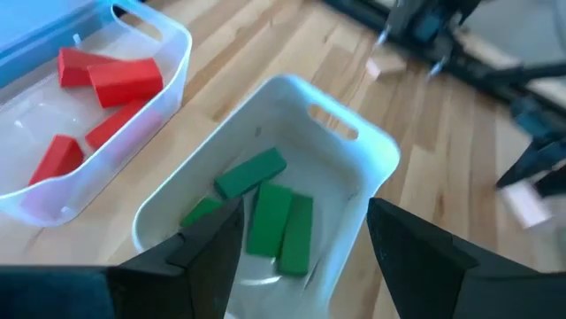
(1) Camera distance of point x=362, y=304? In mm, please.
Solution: 264
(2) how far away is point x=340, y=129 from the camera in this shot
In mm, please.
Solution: 363
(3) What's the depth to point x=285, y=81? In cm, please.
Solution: 26.8
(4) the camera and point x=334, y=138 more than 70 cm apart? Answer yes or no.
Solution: No
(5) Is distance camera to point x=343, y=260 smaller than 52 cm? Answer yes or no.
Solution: Yes
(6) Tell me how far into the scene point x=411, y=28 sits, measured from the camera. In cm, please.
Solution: 48.8
